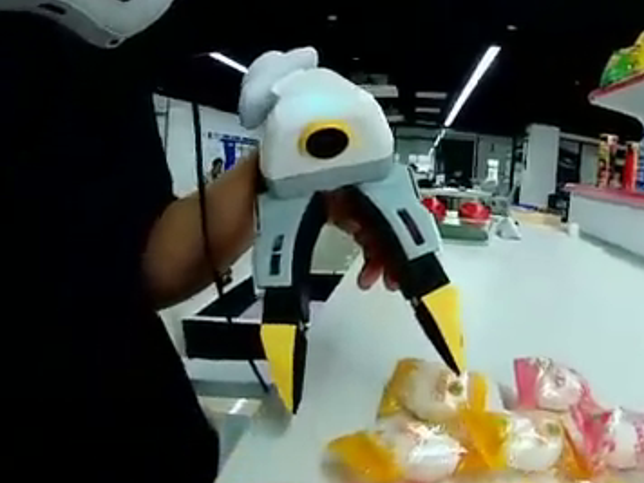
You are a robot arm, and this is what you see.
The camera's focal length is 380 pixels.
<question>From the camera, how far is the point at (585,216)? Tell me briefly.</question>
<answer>The estimated depth of the point at (585,216) from the camera is 3.3 feet.</answer>
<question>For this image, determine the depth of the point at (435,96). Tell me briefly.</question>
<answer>From the lens, the point at (435,96) is about 17.6 feet away.</answer>
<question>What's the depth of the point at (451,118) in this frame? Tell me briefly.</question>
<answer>The distance from the camera to the point at (451,118) is 18.0 feet.</answer>
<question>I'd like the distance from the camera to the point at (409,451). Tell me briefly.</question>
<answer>In this image, the depth of the point at (409,451) is roughly 0.5 feet.</answer>
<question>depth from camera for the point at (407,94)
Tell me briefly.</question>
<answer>The point at (407,94) appears at a camera distance of 18.2 feet.</answer>
